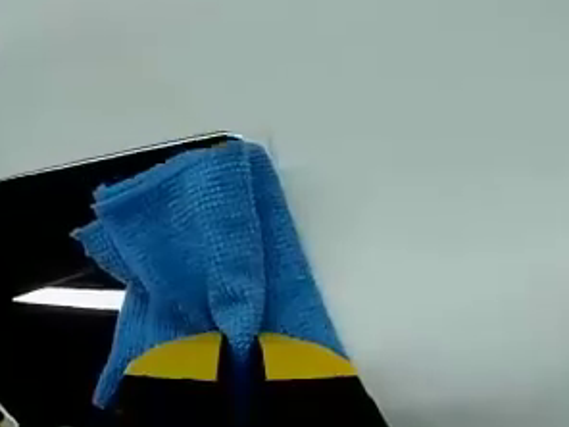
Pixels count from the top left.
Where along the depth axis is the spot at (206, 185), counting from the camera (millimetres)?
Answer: 119 millimetres.
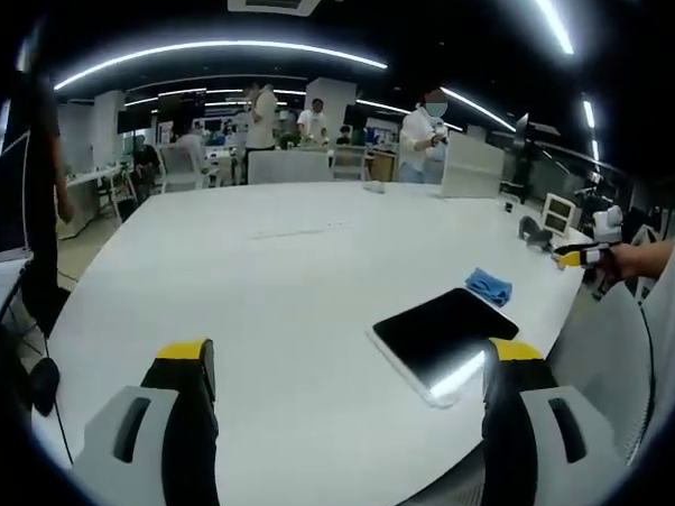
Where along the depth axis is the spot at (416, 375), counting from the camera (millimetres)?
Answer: 265 millimetres.
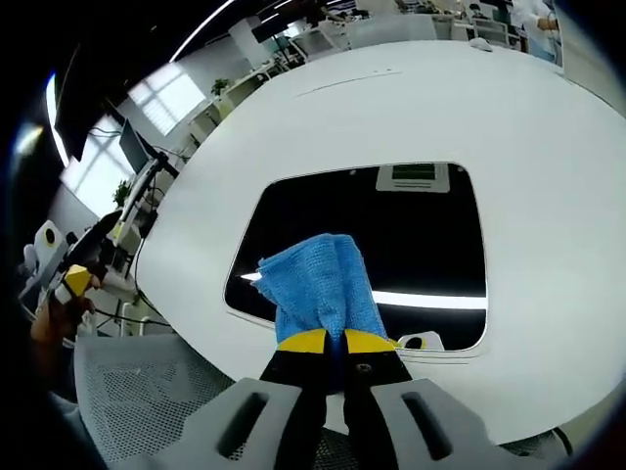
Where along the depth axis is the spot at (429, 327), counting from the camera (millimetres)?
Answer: 113 millimetres.
